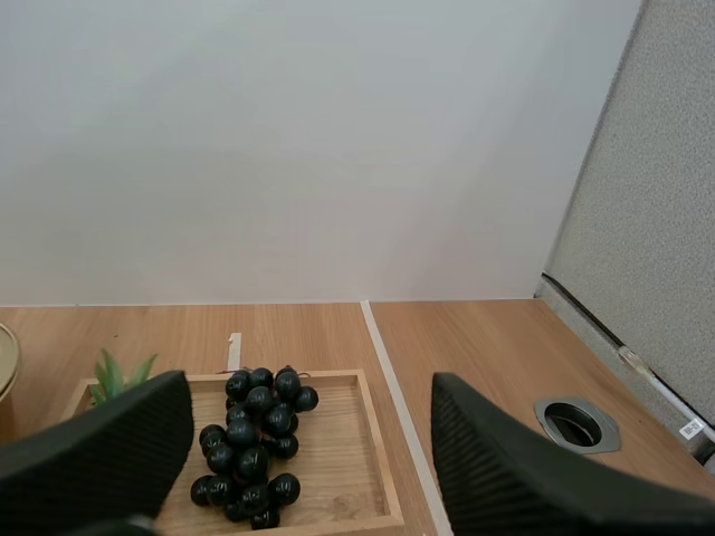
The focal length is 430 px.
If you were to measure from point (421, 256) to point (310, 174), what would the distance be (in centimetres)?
18.3

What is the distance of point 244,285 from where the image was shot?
1.771ft

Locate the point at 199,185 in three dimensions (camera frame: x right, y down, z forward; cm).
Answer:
(-17.3, -9.3, 46.4)

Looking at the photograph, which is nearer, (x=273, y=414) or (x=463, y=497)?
(x=463, y=497)

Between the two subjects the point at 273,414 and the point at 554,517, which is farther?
the point at 273,414

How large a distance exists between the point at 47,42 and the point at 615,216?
60.1 centimetres

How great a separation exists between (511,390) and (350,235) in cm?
25.5

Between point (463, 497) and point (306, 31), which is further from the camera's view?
point (306, 31)

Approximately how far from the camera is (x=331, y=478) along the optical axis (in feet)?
1.134

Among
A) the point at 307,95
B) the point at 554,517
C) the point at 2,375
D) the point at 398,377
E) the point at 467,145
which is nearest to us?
the point at 554,517

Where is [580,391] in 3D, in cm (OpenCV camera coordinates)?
(24.4, 13.2, 47.7)

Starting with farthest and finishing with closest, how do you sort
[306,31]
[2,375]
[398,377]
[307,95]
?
[398,377] > [307,95] > [306,31] > [2,375]

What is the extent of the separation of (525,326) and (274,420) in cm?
37.7

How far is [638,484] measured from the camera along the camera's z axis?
60 mm

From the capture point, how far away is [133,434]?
86mm

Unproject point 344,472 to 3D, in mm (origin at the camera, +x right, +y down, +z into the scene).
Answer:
(-13, 163, 351)

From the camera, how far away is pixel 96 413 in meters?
0.084

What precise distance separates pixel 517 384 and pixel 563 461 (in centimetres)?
44.3

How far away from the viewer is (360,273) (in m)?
0.562

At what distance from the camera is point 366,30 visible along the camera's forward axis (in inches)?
16.34

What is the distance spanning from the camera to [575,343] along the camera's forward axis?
55.3 centimetres

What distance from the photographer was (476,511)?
0.080 meters

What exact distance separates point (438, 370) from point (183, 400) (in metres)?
0.405
